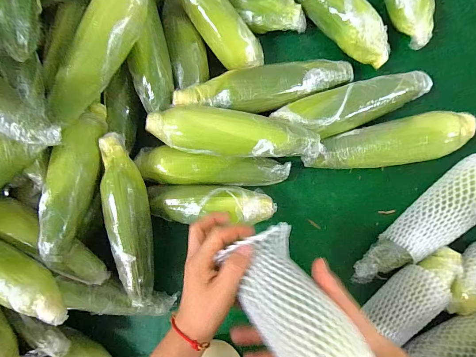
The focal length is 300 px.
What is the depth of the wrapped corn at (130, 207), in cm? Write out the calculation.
Opposite edges: (115, 132), (140, 303)
True size ≈ 24.7 cm
Apparent size = √((140 - 115)² + (303 - 132)²) = 173 px
Distance from the camera = focal length × true size / apparent size = 300 × 24.7 / 173 = 42.8 cm
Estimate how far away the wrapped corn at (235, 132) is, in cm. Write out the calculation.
Opposite edges: (145, 125), (320, 141)
True size ≈ 24.5 cm
Apparent size = √((320 - 145)² + (141 - 125)²) = 176 px
Distance from the camera = focal length × true size / apparent size = 300 × 24.5 / 176 = 41.8 cm
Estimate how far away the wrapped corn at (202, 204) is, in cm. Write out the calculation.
Opposite edges: (149, 203), (276, 206)
True size ≈ 19.3 cm
Apparent size = √((276 - 149)² + (206 - 203)²) = 127 px
Distance from the camera = focal length × true size / apparent size = 300 × 19.3 / 127 = 45.6 cm
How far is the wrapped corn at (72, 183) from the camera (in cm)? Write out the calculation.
Opposite edges: (91, 105), (51, 263)
True size ≈ 22.3 cm
Apparent size = √((91 - 51)² + (263 - 105)²) = 163 px
Distance from the camera = focal length × true size / apparent size = 300 × 22.3 / 163 = 41.0 cm
